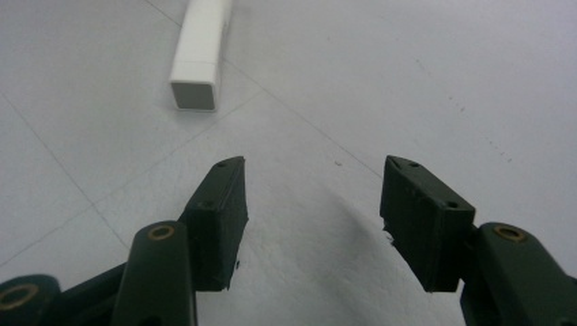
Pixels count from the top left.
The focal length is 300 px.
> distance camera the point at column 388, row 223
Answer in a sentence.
It's roughly 9.2cm from the lens.
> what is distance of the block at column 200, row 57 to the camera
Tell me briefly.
About 13.1cm from the camera.
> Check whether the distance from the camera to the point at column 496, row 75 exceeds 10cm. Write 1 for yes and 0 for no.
1
